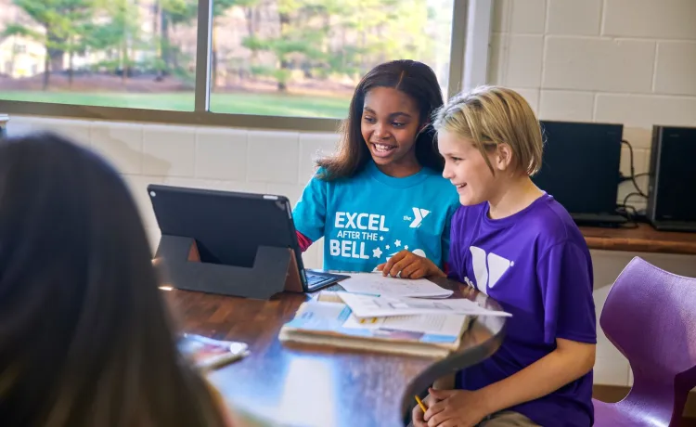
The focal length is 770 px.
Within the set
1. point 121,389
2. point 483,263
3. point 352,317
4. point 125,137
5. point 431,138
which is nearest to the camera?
point 121,389

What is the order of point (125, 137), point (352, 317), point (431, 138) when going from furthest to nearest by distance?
point (125, 137), point (431, 138), point (352, 317)

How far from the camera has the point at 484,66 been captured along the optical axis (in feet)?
9.27

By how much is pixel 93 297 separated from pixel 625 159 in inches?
103

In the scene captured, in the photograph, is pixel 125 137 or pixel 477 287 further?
pixel 125 137

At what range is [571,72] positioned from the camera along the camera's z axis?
2822 millimetres

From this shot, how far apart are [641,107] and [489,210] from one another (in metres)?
1.41

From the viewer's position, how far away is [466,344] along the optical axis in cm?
131

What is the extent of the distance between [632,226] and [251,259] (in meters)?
1.55

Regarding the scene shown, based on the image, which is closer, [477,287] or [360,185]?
[477,287]

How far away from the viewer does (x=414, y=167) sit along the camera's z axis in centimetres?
209

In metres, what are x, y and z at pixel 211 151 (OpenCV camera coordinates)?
(-0.54, -0.24, 3.03)

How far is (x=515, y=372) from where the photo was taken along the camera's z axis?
152cm

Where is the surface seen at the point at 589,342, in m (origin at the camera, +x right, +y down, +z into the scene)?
(0.46, 0.25, 1.46)

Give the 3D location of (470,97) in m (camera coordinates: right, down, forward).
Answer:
(0.27, -0.25, 1.67)

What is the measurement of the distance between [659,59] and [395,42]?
100cm

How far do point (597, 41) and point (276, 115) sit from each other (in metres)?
1.25

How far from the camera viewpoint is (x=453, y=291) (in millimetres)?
1679

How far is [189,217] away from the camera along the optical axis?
1589mm

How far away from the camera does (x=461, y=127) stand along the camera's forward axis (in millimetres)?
1634

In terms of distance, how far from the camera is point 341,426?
0.98m

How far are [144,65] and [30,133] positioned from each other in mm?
2870

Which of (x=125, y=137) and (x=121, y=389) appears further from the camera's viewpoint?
(x=125, y=137)
